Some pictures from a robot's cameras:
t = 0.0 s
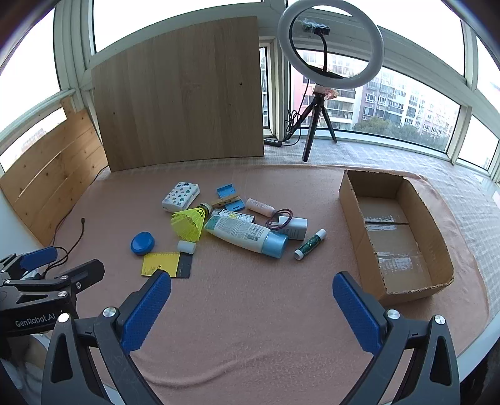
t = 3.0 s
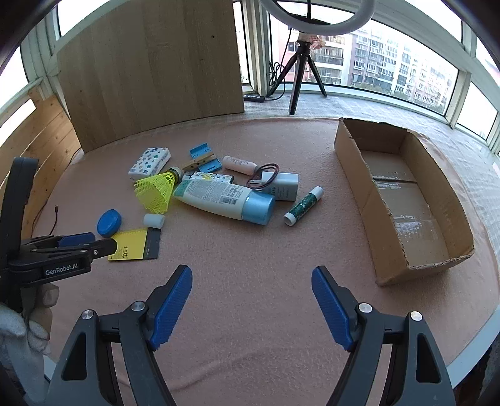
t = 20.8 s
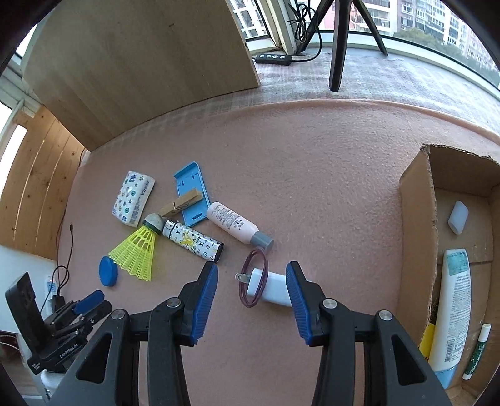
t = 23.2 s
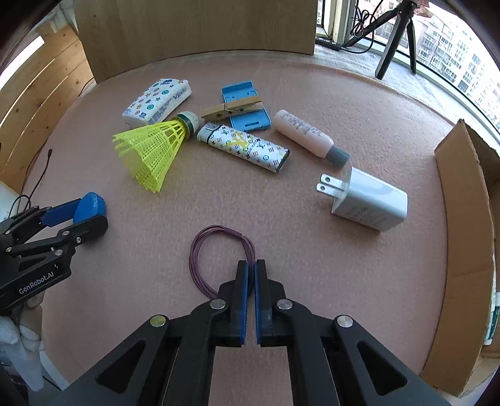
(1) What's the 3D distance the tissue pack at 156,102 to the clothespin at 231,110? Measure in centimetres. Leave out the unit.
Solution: 8.5
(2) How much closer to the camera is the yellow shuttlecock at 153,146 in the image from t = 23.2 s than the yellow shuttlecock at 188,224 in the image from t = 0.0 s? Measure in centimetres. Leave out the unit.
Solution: 18.9
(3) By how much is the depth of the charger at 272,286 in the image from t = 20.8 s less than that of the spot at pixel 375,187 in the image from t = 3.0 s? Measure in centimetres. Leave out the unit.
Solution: 4.6
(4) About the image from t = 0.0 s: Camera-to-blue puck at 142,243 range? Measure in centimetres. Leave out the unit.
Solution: 31.6
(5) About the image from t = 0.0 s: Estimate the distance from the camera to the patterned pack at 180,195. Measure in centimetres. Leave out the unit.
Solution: 37.6
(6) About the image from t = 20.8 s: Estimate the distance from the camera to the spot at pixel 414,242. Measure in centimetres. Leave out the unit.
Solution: 11.2
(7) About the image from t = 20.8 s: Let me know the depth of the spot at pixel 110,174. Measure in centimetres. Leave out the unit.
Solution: 32.5
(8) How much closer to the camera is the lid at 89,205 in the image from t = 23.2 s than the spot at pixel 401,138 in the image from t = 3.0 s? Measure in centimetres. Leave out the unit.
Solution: 13.0
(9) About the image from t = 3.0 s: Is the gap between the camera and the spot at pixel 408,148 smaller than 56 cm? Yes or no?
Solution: yes
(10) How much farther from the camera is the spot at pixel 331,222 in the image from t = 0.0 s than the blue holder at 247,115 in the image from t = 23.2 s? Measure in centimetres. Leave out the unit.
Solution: 17.4
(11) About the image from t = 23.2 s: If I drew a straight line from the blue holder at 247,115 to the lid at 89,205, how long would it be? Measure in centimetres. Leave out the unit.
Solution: 17.7
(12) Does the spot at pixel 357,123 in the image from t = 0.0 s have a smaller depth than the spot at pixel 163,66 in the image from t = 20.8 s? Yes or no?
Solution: no
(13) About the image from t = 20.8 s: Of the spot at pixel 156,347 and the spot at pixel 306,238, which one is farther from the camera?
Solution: spot at pixel 306,238
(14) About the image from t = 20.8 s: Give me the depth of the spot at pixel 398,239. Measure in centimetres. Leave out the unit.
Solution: 13.9
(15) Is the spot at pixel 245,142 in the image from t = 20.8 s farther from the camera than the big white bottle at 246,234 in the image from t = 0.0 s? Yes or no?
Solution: no
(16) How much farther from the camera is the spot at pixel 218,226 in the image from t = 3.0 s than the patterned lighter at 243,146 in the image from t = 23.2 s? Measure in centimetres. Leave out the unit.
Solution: 9.8
